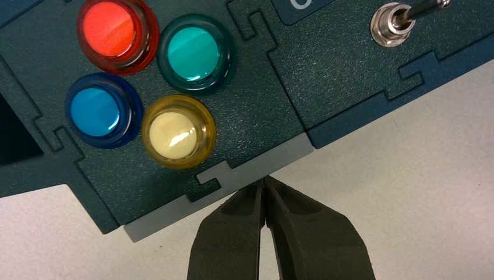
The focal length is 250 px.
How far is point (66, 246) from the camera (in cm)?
22.6
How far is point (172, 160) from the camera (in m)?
0.111
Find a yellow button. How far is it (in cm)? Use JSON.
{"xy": [177, 131], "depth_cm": 10.7}
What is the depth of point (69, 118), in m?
0.108
